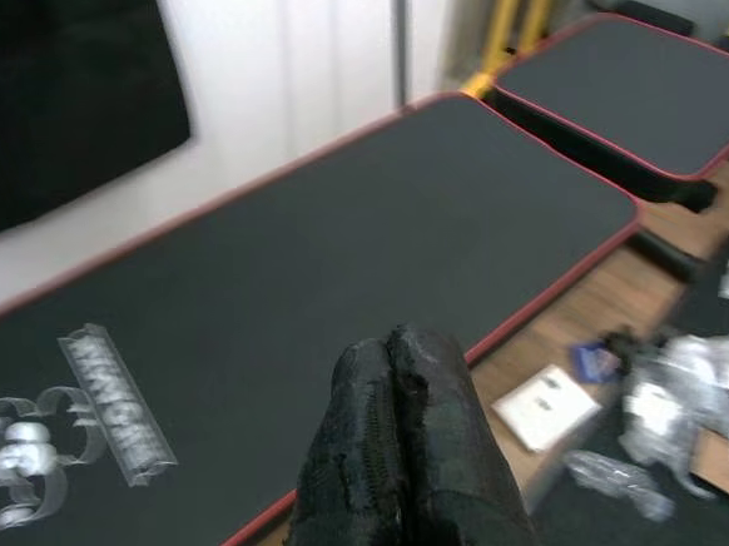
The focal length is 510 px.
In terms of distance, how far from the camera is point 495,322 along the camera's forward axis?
1.409 ft

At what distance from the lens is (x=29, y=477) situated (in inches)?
13.10

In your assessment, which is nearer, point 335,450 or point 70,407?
point 335,450

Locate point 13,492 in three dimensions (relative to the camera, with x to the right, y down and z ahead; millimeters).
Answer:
(-228, 143, 326)

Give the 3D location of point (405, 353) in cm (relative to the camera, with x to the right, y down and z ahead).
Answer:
(0.7, 1.3, 8.4)

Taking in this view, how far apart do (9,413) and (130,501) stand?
0.388 ft

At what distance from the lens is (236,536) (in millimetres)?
313

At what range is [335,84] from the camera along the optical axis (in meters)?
0.860

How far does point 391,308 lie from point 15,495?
0.296 metres

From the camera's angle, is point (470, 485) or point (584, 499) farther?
point (584, 499)

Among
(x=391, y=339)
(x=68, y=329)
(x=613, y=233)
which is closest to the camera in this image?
(x=391, y=339)

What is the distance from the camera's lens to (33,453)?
1.122ft

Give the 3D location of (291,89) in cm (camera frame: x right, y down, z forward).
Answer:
(-11.6, -29.3, 80.0)

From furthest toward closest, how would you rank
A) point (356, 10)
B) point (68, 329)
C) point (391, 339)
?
1. point (356, 10)
2. point (68, 329)
3. point (391, 339)

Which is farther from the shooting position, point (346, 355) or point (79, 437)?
point (79, 437)

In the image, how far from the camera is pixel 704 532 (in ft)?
1.291

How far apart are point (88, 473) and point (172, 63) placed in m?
0.447

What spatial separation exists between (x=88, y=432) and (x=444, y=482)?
1.201 feet

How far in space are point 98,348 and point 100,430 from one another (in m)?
0.075

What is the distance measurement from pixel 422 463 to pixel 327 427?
0.055ft

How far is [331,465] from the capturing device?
6.7 centimetres

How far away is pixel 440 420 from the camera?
69mm

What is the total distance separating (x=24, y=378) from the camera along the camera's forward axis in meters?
0.377
